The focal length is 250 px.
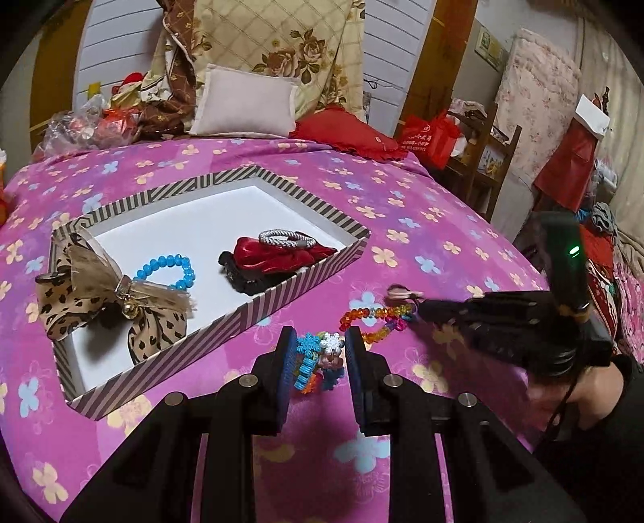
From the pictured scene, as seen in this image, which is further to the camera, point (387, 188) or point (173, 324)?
point (387, 188)

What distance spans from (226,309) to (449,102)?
62.34 inches

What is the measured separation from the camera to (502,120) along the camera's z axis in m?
1.05

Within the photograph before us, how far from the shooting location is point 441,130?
104.8 centimetres

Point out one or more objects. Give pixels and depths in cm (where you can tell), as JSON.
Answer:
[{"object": "leopard bow", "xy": [108, 300]}, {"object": "striped box", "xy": [257, 305], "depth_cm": 18.1}, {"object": "grey hair tie", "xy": [287, 239]}, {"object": "red bag", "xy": [430, 138], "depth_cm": 107.4}, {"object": "snowflake bracelet", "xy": [317, 354]}, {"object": "blue bead bracelet", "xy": [167, 271]}]

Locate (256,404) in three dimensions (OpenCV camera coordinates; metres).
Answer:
(-0.022, 0.044, 0.071)

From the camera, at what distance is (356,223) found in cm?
29.3

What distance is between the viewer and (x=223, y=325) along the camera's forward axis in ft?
0.52

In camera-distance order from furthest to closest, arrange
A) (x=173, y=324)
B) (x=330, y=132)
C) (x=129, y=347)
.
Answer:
1. (x=330, y=132)
2. (x=173, y=324)
3. (x=129, y=347)

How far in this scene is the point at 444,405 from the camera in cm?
6.8

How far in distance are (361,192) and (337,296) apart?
0.31 metres

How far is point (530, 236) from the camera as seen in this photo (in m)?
1.38

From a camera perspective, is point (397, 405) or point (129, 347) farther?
point (129, 347)

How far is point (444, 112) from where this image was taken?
42.23 inches

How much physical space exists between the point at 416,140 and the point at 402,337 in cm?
129.2

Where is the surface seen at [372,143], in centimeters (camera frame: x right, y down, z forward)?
(17.0, -42.7, 74.1)

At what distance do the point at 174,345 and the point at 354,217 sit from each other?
0.33 m

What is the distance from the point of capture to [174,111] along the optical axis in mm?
626
